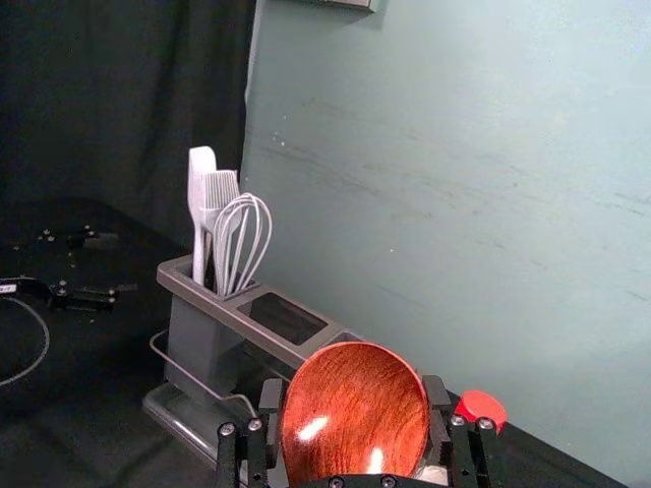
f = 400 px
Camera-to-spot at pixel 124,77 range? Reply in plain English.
Its depth is about 30 in.
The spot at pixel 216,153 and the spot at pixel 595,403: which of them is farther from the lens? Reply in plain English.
It's the spot at pixel 216,153.
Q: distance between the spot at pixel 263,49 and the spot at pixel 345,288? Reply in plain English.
roughly 22 in
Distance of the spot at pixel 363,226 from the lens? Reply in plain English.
34 in, roughly.
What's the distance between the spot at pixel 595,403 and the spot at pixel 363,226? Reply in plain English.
Just about 21 in.
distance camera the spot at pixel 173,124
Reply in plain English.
It's roughly 35 in from the lens.
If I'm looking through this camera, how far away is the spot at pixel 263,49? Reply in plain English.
Depth: 35 in.
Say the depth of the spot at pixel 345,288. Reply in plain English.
Approximately 36 in.
